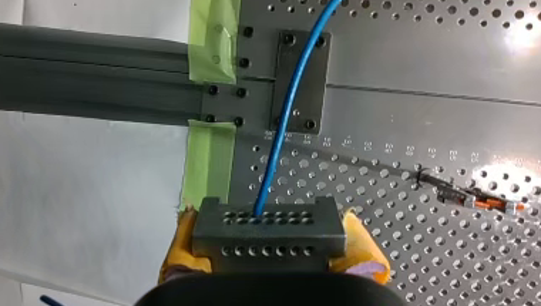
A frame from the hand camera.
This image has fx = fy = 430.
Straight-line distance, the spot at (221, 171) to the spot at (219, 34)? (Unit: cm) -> Approximately 13.8cm.
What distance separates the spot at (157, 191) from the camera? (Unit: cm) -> Its depth is about 45.4cm.
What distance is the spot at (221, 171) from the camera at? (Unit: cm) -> I'd say 44.5cm.
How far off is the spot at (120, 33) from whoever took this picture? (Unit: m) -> Approximately 0.448m.
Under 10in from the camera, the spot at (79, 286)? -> No.
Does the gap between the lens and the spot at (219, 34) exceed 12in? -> Yes.
